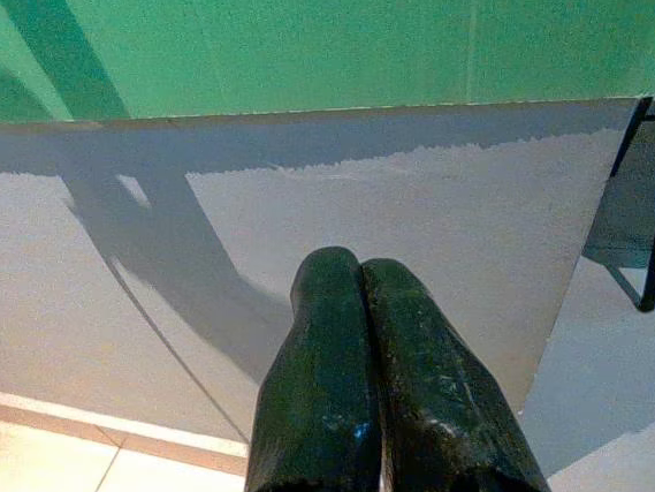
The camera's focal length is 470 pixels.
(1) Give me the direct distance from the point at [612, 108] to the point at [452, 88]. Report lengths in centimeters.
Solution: 6.9 cm
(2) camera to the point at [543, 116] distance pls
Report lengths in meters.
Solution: 0.212 m
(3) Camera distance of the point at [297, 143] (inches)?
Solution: 10.1 in
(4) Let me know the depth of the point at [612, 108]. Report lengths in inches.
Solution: 7.9 in
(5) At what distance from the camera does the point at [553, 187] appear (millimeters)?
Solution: 238 mm
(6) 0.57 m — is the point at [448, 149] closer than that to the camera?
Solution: yes
